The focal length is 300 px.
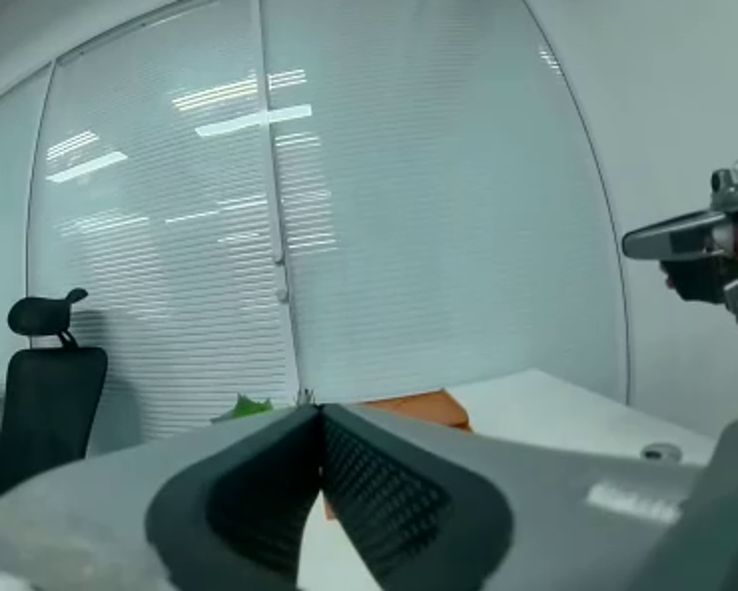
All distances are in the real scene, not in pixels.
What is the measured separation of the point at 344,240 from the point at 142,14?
1.29 m

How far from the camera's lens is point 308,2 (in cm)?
76.2

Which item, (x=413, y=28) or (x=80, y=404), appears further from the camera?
(x=413, y=28)

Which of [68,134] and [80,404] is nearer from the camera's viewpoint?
[80,404]

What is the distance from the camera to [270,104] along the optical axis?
0.78 meters

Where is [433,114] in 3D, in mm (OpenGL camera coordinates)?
(216, 536, -820)

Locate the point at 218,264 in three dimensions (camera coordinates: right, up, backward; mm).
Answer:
(-431, 81, -791)

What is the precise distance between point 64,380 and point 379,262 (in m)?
1.01

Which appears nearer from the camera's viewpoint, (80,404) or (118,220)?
(80,404)

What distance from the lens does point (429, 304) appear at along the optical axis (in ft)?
2.80

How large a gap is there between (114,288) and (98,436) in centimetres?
57.0

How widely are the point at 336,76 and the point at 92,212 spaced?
0.97 meters

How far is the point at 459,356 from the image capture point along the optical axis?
86.6cm

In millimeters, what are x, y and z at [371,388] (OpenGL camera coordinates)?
(12, -261, -856)

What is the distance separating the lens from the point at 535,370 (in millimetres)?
870

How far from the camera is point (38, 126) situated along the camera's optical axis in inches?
26.77

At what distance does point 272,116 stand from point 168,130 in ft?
1.22

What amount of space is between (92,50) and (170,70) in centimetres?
55.2

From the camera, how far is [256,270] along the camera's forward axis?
2.624 ft

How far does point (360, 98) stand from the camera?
0.80 metres

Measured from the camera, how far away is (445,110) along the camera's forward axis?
32.36 inches
